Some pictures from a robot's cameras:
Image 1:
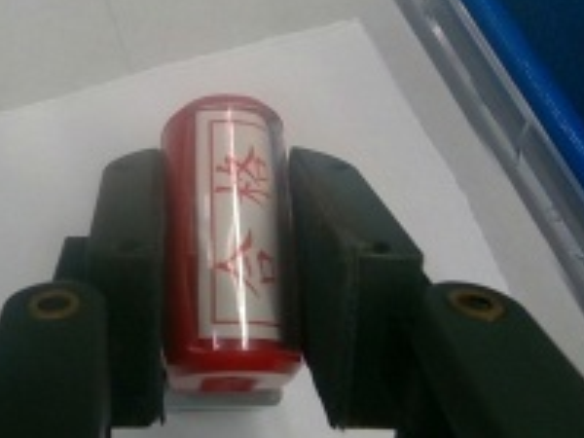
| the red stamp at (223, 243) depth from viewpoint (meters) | 0.085 |
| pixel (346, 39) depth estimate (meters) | 0.166 |
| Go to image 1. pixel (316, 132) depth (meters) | 0.156 |
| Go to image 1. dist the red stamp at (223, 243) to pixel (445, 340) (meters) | 0.031 |
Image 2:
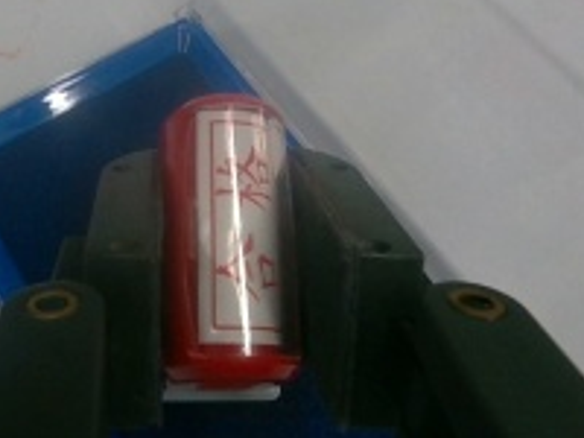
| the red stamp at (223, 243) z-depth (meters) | 0.088 |
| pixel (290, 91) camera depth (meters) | 0.188 |
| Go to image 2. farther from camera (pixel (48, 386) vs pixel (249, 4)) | pixel (249, 4) |
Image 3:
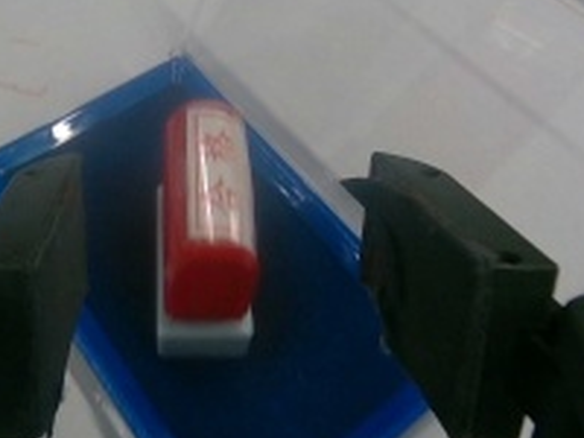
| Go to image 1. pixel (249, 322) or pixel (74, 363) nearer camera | pixel (74, 363) |
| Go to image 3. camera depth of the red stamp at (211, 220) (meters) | 0.140 |
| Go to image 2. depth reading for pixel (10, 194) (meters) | 0.142 |
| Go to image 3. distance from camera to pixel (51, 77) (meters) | 0.221 |
